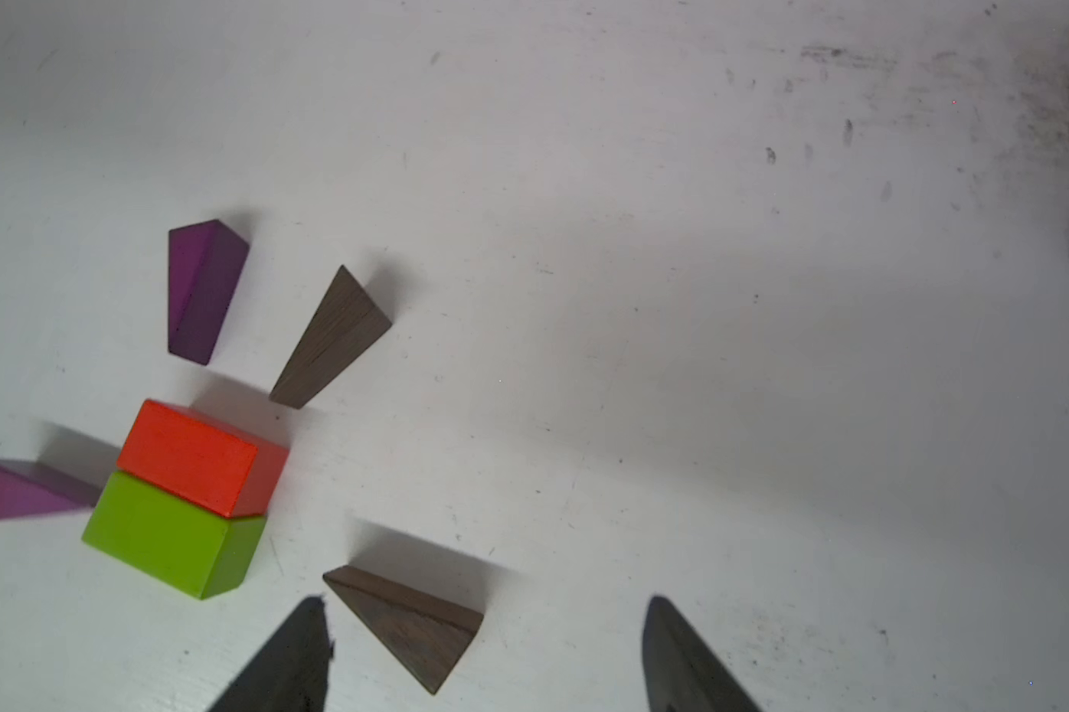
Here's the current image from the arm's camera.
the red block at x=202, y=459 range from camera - 8.7 in.
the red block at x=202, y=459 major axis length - 2.6 in.
